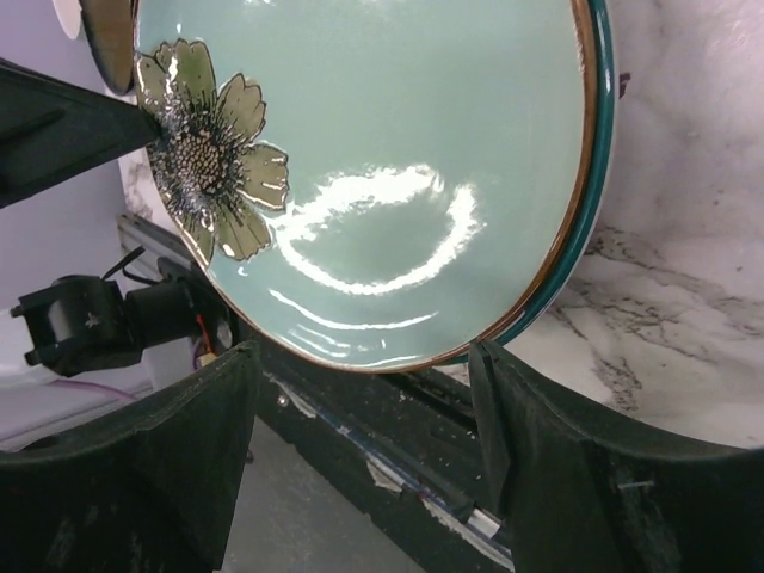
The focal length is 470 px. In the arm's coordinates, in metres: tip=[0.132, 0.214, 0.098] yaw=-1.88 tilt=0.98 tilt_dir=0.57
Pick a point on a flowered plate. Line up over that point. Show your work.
Flowered plate: pixel (370, 166)
Where the gripper would land: (448, 321)
Offset right in the image ≈ -0.039 m
Offset up in the image ≈ 0.055 m
Image right, in the arm's axes = (cos(yaw), sin(yaw)) = (cos(-1.88), sin(-1.88)) = (-0.304, -0.953)
Image up, in the arm's axes = (-sin(yaw), cos(yaw)) = (0.953, -0.304)
Move = offset right × image right + offset up × image up = -0.039 × (-0.304, -0.953) + 0.055 × (0.953, -0.304) = (0.064, 0.020) m
Goal = tip + move = (0.132, 0.214) + (0.064, 0.020) = (0.196, 0.234) m
Length of the move = √(0.064² + 0.020²) = 0.067 m
Lined up before moving (within 0.02 m)? 0.067 ≥ 0.02, so no
